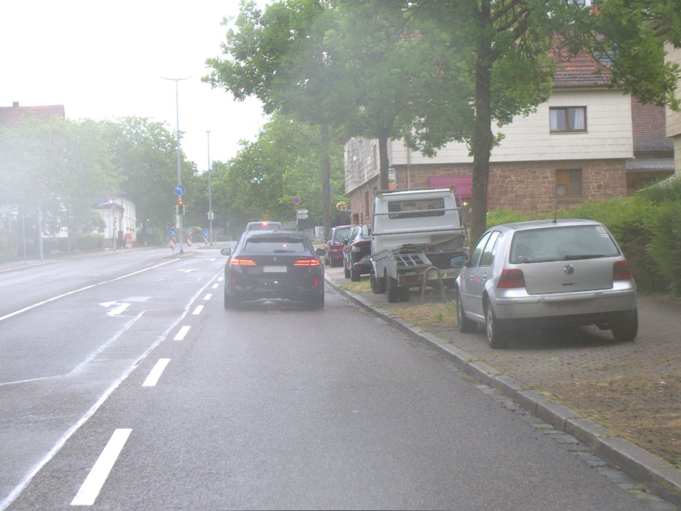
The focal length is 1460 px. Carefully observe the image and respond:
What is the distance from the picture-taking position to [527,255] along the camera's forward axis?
54.4 feet

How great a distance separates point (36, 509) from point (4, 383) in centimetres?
675

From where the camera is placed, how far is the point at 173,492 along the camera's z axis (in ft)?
27.5

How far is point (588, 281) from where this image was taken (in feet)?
53.6

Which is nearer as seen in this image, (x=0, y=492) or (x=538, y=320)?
(x=0, y=492)

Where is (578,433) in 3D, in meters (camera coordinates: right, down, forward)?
(1.75, 1.30, 10.76)

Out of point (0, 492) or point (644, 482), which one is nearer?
point (0, 492)

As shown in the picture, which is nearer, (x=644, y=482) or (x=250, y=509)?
(x=250, y=509)

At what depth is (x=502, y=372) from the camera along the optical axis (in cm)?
1468

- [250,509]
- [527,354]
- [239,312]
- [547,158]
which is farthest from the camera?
[547,158]

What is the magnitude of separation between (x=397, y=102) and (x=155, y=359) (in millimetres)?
16679

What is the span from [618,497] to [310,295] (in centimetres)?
1842

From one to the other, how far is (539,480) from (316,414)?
3.66 metres

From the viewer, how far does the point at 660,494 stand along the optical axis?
7947 mm

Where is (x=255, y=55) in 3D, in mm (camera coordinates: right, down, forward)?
(-2066, -4798, 35211)

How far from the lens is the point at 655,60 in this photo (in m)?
23.8

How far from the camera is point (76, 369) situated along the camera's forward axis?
625 inches

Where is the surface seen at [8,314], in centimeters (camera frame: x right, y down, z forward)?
(-604, 106, 2647)

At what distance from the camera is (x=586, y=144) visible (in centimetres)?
5906

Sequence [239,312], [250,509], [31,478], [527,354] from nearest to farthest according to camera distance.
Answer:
[250,509] → [31,478] → [527,354] → [239,312]

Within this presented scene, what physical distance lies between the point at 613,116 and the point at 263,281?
116 feet

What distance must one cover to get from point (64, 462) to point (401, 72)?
2406 centimetres

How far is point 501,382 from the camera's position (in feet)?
46.1
